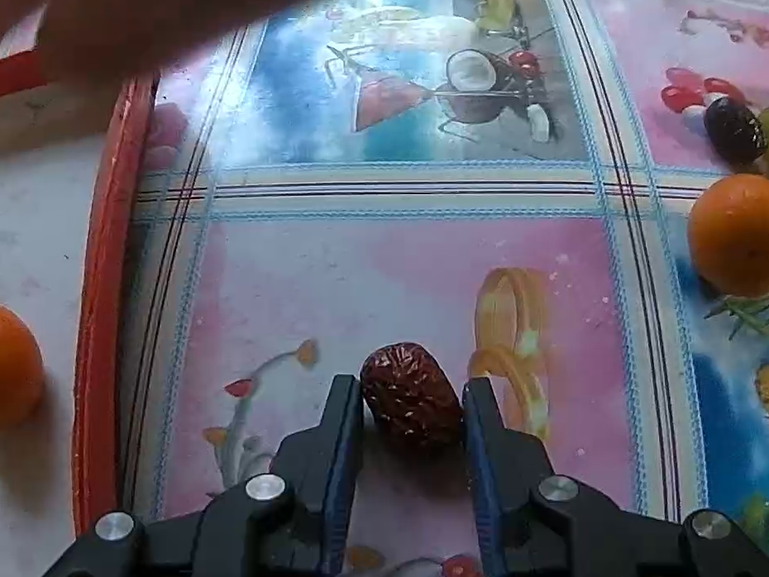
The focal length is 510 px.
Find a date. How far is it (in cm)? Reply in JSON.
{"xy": [408, 398], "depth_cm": 10.7}
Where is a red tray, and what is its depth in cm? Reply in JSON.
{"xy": [103, 279], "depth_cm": 10.9}
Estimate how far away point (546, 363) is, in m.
0.125
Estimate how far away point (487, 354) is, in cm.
12.7
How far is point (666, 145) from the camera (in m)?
0.157
